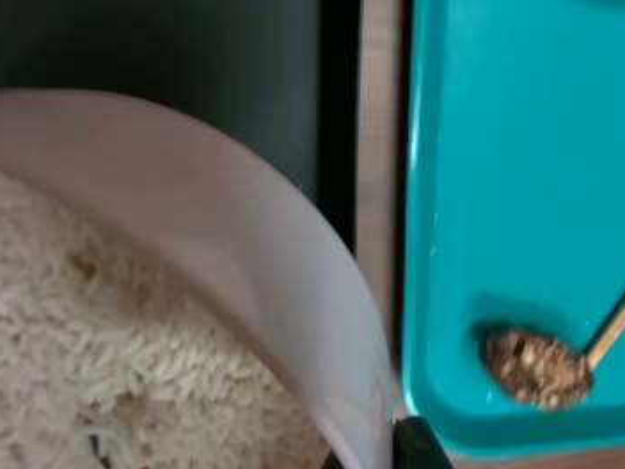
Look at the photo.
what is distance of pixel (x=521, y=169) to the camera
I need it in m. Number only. 0.248
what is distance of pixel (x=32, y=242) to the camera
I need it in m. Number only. 0.115
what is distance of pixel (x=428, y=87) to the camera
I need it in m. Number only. 0.229
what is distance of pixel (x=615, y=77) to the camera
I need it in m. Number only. 0.239
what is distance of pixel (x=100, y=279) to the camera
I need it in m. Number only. 0.115
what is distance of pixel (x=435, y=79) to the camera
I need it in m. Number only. 0.231
